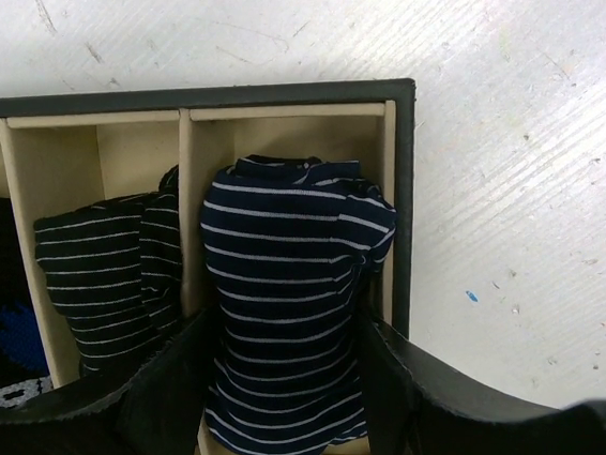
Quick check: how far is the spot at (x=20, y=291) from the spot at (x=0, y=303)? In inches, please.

0.3

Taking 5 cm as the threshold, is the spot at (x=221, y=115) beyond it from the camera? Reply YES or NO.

YES

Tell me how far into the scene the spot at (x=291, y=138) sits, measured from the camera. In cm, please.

16.2

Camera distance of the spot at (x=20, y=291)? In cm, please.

14.4

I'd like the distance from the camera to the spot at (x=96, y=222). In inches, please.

5.2

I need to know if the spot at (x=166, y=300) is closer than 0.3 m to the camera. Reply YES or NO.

YES

